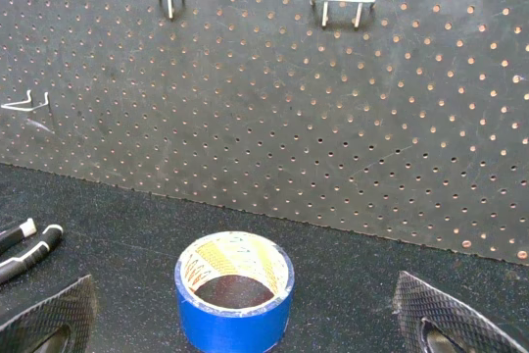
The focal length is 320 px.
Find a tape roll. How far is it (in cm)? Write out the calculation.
Location: (222, 328)
Endpoints: (177, 291), (292, 291)
Size in pixels = 292 - 177 = 115 px
Real size ≈ 8.5 cm
Distance from the camera = focal length · real size / size in pixels = 320 · 8.5 / 115 = 23.7 cm
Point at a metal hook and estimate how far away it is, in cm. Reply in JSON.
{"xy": [7, 106], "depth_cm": 43.4}
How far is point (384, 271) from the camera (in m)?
0.320
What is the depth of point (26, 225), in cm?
34.5
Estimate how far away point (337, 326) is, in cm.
26.6
